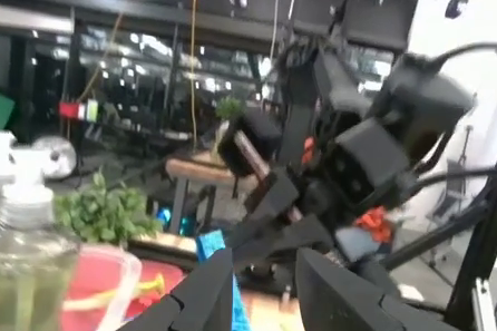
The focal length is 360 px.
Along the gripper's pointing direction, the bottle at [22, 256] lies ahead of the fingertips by 7.9 centimetres.
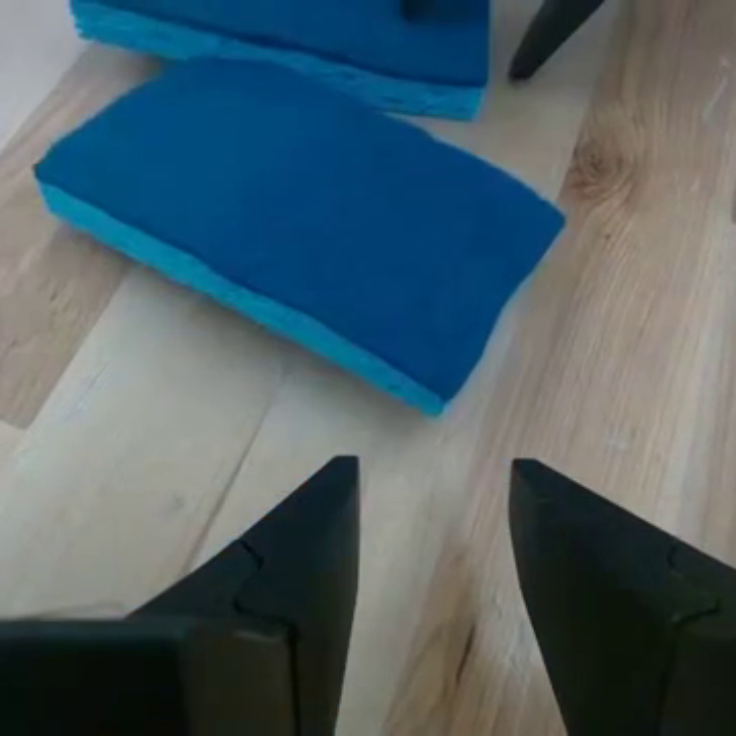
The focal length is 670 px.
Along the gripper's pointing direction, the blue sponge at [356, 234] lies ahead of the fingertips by 4.7 centimetres.
